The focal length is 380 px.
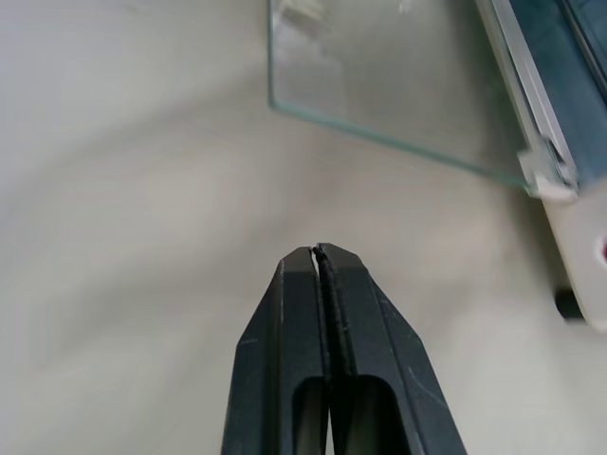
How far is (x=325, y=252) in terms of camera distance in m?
0.085

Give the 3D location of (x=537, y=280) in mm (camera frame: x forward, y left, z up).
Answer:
(188, -121, -27)

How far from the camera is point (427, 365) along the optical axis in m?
0.061

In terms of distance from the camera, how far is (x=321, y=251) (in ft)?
0.282

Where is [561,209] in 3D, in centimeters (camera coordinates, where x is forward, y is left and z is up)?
(16.1, -11.4, 0.7)

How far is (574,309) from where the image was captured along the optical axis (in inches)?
7.18

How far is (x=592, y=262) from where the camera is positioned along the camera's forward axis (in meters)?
0.153

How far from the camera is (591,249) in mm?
153

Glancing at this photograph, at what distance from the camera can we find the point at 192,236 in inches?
4.44

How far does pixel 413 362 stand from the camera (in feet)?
0.199

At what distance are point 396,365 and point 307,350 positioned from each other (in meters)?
0.014

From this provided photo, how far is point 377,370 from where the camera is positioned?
57mm

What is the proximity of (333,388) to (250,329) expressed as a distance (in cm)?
1.8

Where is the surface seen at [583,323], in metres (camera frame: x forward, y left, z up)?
(0.193, -0.149, -0.051)

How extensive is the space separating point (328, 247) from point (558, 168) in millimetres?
130
